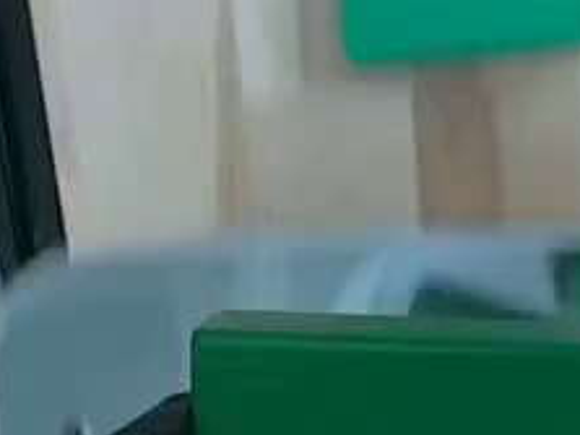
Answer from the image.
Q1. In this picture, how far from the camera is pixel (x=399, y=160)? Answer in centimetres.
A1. about 22.2 centimetres

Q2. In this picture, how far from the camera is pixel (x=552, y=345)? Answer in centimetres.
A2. about 8.9 centimetres

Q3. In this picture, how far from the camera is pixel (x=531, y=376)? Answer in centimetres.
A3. about 8.9 centimetres

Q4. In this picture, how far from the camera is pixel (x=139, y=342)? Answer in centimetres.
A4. about 21.7 centimetres

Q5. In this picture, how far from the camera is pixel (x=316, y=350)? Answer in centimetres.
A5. about 9.5 centimetres

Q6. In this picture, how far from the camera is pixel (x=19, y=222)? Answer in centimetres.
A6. about 24.6 centimetres

